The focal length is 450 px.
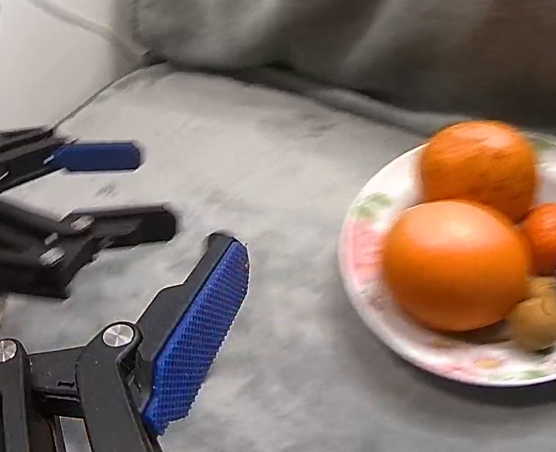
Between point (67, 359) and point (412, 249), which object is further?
point (412, 249)

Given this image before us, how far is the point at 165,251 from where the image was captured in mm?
323

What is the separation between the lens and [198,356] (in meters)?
0.095

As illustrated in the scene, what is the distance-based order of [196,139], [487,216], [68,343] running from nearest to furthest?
[487,216] → [68,343] → [196,139]

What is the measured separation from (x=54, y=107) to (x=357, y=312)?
44.5 cm

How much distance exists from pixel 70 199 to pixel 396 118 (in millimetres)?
308

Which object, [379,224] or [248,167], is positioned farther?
[248,167]

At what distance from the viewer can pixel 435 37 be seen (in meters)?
0.273

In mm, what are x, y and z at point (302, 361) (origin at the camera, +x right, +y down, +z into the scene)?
(10, 76, 241)

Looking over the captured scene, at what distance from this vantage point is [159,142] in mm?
416

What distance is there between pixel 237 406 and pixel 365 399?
68 mm

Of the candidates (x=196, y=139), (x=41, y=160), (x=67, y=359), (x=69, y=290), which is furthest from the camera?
(x=196, y=139)

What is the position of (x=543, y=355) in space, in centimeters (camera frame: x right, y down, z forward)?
(12.0, 6.9, 18.0)

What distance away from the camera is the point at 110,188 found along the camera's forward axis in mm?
387

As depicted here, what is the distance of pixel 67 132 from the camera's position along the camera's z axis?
1.559ft

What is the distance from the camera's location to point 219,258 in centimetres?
11.2

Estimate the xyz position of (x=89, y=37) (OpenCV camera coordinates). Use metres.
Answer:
(-0.250, -0.213, 0.490)

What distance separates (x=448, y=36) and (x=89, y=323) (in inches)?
12.60

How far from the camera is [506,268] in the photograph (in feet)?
0.596

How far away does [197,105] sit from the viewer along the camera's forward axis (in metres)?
0.444

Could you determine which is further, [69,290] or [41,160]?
[69,290]

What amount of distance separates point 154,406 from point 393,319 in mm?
163

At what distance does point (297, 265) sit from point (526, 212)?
0.472 ft
